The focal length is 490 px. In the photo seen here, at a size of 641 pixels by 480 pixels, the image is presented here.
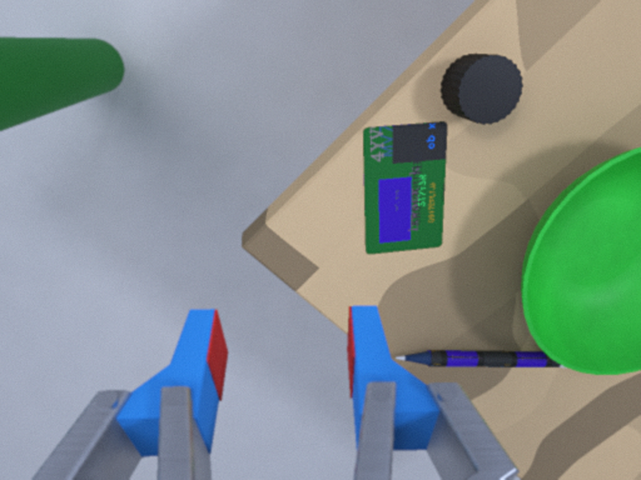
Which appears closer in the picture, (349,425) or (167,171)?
(167,171)

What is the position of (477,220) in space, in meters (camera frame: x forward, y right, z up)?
(0.334, 0.108, 0.013)

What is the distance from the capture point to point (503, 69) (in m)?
0.269

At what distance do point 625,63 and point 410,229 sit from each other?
0.169 meters

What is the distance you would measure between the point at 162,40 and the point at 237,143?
21.5 cm

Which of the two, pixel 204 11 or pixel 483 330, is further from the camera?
pixel 204 11

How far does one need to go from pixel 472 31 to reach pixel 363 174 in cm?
10.5

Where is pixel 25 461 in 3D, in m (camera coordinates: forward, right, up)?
(1.137, -0.688, -0.519)

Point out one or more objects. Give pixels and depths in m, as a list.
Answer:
- card (405,186): 0.317 m
- cap (481,88): 0.271 m
- bowl (589,271): 0.357 m
- marker (482,359): 0.366 m

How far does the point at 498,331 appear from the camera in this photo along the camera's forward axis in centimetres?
37.3

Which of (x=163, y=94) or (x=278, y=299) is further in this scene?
(x=278, y=299)

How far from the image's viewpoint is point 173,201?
951mm

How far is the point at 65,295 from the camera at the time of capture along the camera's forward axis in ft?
3.264

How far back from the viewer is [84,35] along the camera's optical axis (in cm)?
82.3

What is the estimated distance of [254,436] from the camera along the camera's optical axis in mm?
1198

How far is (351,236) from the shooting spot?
326mm

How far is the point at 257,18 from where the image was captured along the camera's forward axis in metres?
0.848

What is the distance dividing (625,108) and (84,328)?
1031mm
